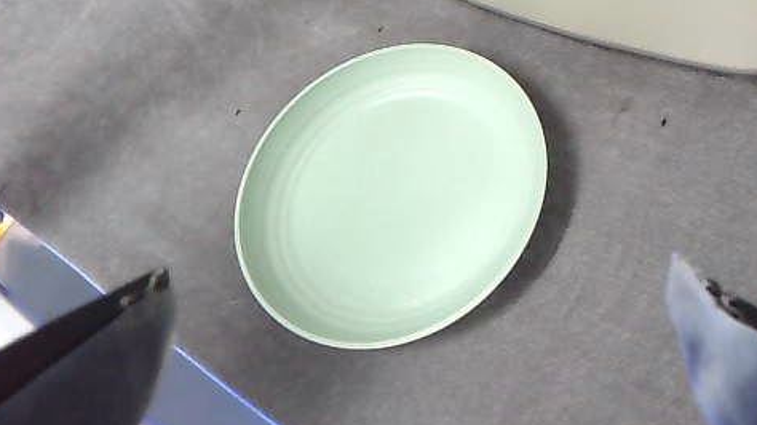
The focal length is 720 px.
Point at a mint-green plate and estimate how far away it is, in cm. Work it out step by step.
Pixel: (390, 198)
Endpoints: (272, 315), (510, 77)
Span in the image = sqrt((510 - 272)^2 + (315 - 77)^2) = 337 px
Real span ≈ 19.7 cm
Distance = focal length * real span / span in the image = 720 * 19.7 / 337 = 42.1 cm
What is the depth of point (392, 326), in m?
0.393
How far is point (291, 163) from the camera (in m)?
0.475
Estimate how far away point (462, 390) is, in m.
0.377
